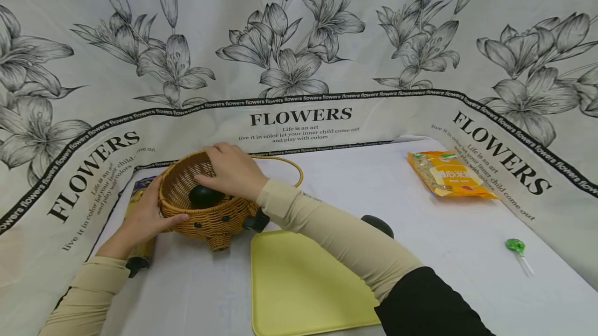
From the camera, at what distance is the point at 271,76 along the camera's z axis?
0.566 meters

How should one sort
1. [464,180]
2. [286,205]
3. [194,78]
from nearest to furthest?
1. [286,205]
2. [194,78]
3. [464,180]

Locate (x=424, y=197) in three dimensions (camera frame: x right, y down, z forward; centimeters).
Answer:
(35.4, 8.6, 59.2)

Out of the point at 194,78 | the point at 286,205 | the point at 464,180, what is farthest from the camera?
the point at 464,180

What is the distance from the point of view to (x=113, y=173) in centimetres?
60.1

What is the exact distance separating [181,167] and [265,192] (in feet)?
1.083

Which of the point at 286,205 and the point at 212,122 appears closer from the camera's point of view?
the point at 286,205

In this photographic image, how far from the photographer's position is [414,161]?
2.198ft

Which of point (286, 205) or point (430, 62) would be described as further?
point (430, 62)

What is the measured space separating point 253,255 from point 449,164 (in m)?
0.579

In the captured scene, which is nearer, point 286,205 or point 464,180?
point 286,205

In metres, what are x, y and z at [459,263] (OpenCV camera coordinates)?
(0.346, 0.216, 0.461)

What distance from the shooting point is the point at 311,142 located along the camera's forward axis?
738 millimetres

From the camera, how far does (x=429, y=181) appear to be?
60.3 cm

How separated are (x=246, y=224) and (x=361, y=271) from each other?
18.4cm

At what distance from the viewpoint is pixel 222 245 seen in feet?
1.467

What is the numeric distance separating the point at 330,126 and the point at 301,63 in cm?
22.9

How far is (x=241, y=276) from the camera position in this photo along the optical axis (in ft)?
1.519

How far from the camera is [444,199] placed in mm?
583

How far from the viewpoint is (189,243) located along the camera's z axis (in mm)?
522

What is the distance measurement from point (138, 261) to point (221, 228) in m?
0.170

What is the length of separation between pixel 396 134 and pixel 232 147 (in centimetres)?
58.6

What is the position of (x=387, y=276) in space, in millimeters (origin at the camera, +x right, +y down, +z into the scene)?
(114, 140, 262)
